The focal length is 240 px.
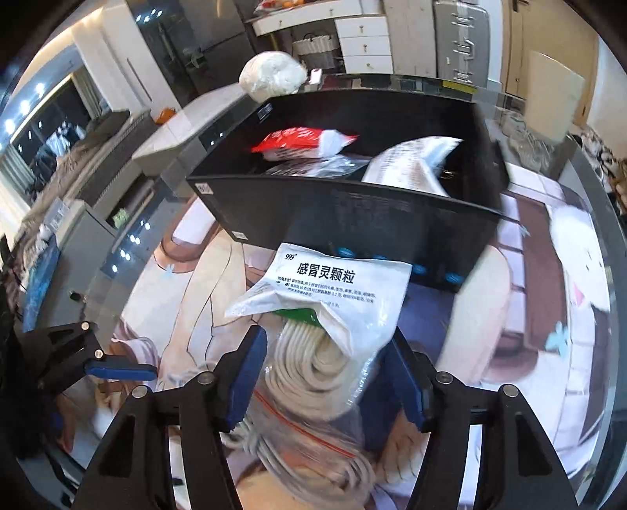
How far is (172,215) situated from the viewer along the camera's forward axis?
0.270 metres

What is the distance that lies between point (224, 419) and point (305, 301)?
73mm

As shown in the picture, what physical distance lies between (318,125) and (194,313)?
0.635 feet

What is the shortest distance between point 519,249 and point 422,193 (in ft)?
0.400

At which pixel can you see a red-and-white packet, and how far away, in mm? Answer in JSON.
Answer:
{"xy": [302, 143], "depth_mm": 153}

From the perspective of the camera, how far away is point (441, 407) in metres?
0.063

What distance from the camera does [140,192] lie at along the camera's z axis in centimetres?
124.5

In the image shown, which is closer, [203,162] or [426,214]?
[426,214]

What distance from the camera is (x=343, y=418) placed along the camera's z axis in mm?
115

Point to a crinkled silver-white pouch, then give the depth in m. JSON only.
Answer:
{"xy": [415, 165], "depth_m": 0.120}

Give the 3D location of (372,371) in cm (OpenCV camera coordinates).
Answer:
(2.6, 5.4, 12.2)

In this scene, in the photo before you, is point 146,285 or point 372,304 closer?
point 372,304

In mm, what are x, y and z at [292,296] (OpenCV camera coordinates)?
(-17, 13, 126)

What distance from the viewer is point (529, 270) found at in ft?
0.418

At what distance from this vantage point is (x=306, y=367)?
12.9 cm

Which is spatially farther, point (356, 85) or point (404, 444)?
point (356, 85)

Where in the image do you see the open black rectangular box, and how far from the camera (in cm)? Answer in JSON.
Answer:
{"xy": [353, 212], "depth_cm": 10.5}

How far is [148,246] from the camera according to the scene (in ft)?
0.829

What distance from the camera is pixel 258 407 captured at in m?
0.126

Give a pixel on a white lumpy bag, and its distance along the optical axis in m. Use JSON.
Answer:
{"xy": [272, 75], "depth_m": 0.317}

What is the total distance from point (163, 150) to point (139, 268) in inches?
28.62
